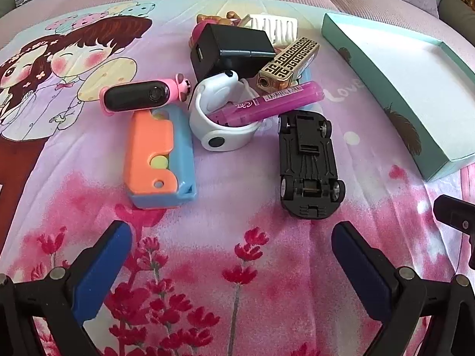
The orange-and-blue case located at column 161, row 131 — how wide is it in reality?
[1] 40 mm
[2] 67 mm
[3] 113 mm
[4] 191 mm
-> 1
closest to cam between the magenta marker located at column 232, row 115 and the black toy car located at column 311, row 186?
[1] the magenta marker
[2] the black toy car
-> 2
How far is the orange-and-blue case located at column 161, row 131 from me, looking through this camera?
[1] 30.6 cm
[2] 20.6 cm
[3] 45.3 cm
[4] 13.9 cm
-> 4
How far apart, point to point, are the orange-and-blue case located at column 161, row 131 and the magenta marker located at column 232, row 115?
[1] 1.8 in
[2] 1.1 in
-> 1
